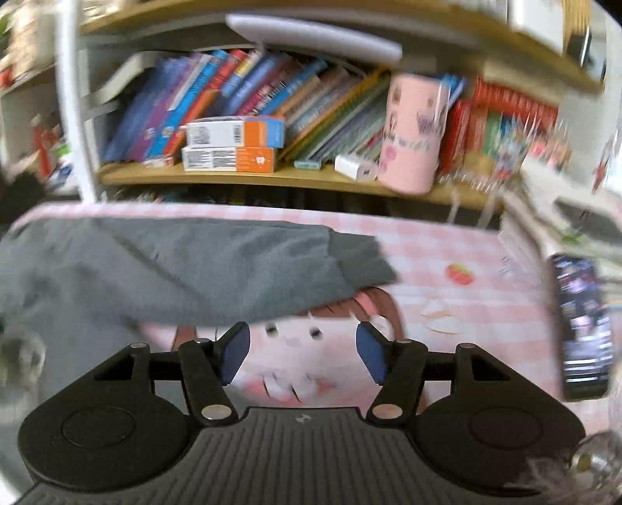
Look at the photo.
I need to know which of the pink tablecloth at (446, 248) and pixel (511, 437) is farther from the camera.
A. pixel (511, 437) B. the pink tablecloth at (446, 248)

B. the pink tablecloth at (446, 248)

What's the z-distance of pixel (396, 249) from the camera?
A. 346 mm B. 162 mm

A. 346 mm

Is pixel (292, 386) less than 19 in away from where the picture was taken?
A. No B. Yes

B. Yes

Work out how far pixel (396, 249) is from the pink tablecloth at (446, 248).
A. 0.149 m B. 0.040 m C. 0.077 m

C. 0.077 m

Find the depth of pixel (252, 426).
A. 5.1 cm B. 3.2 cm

A. 5.1 cm

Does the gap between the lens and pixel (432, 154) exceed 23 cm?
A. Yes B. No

A. Yes

